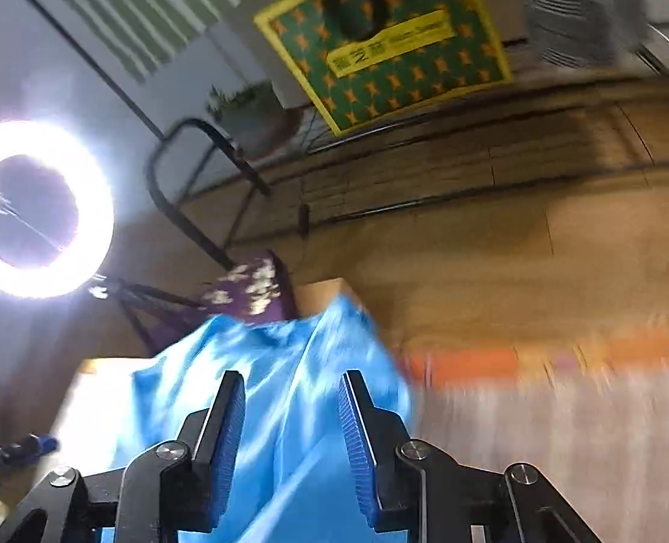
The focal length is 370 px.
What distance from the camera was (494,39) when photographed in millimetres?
422

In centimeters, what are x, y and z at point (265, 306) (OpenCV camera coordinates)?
(-10.4, 5.3, 55.1)

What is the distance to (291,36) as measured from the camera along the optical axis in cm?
49.0

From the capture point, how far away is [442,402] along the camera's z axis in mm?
197

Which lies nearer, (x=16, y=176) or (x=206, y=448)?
(x=206, y=448)

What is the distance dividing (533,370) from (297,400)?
144 mm

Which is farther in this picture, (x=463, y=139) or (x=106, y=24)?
(x=463, y=139)

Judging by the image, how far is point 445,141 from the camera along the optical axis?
83.7cm

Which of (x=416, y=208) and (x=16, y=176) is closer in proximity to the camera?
(x=16, y=176)

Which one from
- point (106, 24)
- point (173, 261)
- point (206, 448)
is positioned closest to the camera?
point (206, 448)

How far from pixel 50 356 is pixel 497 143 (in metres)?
2.093

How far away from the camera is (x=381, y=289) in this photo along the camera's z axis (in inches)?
27.58

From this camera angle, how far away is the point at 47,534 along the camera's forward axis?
3.8 cm

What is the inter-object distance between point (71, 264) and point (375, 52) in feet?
1.781

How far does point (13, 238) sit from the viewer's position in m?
0.363

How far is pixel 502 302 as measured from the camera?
1.847 ft

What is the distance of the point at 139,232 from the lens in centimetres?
163.7

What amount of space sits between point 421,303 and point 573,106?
0.623 meters

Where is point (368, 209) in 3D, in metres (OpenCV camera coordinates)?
(0.078, -0.142, 0.831)

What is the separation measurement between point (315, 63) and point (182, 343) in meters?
0.462

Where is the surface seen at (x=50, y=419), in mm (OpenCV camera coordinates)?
(-1190, 631, 1123)

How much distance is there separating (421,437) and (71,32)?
39.72 inches

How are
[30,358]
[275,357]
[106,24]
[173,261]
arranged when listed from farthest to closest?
[30,358] > [173,261] > [106,24] > [275,357]
